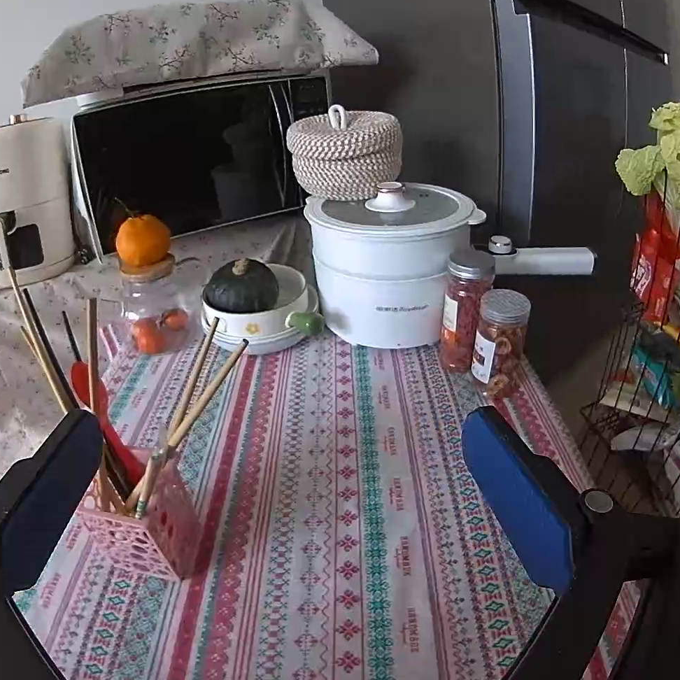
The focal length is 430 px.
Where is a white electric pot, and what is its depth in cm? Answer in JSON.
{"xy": [380, 252], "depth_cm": 48.3}
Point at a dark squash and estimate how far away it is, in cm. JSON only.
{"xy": [245, 286], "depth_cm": 56.8}
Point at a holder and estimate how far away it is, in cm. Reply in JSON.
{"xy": [159, 542], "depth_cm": 26.9}
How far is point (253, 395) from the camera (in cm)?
51.3
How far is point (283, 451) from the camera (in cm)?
42.7
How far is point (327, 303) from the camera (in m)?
0.58
